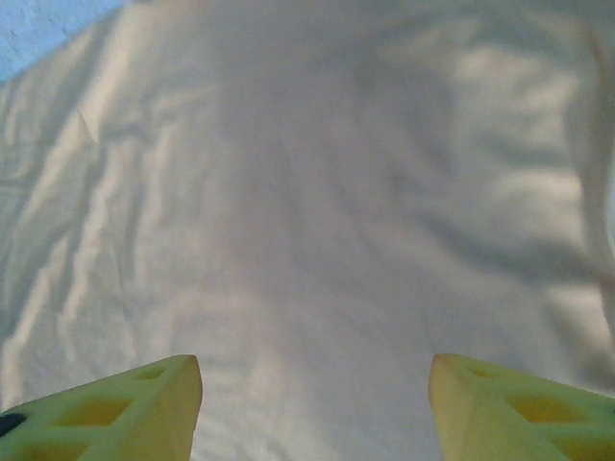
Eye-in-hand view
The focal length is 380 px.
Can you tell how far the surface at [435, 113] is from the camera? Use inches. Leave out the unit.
6.9
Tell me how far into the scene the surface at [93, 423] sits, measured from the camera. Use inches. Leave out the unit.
2.8
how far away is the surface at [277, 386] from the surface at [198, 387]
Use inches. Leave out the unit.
6.0
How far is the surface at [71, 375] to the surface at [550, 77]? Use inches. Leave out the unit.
16.2
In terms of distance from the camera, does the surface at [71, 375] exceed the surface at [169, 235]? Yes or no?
Yes
